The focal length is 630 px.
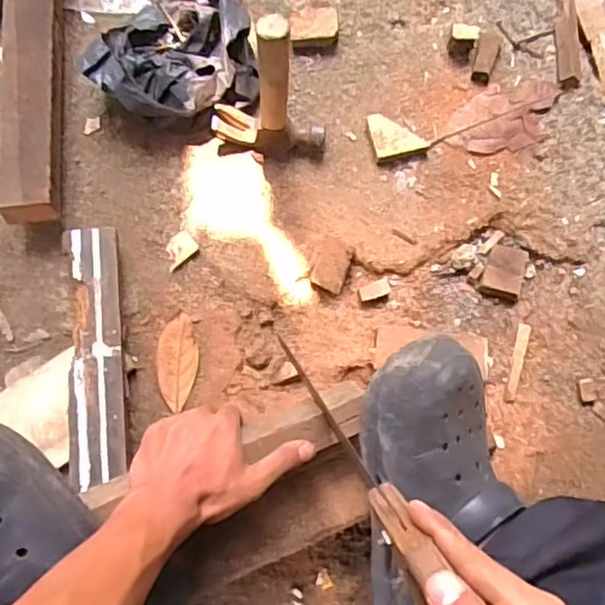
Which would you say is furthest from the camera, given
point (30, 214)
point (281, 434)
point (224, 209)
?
point (224, 209)

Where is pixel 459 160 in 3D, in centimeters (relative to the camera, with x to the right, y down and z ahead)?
(18.3, -16.6, 73.1)

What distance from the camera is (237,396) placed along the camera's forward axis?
68.6 cm

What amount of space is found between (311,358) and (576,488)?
0.311 metres

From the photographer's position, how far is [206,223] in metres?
0.717

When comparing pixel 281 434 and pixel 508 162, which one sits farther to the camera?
pixel 508 162

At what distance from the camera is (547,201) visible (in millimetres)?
723

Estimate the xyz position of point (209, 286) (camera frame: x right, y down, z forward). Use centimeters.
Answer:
(-10.4, -1.8, 70.6)

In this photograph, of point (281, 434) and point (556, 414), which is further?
point (556, 414)

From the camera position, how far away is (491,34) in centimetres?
76.4

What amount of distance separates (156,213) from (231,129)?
0.128 metres

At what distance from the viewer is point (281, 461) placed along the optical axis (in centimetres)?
51.3

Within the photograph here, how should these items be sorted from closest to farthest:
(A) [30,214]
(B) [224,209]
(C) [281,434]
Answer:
(C) [281,434] < (A) [30,214] < (B) [224,209]

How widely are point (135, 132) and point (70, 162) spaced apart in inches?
3.30

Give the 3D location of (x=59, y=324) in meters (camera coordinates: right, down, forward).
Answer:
(-0.269, 0.024, 0.694)

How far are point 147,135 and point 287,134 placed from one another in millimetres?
168

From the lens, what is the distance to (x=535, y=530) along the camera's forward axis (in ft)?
1.623

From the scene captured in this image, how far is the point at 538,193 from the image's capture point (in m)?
0.727

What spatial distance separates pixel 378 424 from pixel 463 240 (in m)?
0.300

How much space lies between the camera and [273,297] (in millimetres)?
700

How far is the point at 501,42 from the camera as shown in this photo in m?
0.765

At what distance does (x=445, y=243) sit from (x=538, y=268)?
4.28 inches
